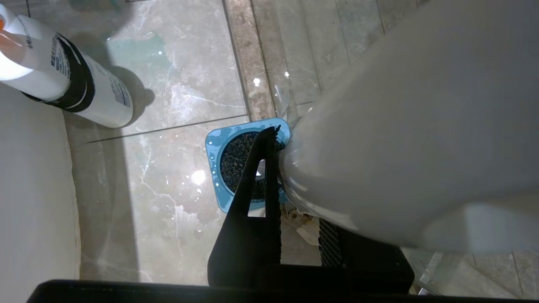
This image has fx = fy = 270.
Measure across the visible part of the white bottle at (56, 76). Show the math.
Real size: about 7.4 cm
Endpoints: (43, 102), (74, 45)
Size in the image = sqrt((74 - 43)^2 + (102 - 45)^2) = 65 px
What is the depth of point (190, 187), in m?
0.47
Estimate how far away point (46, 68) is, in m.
0.26
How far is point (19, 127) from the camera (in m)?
0.36
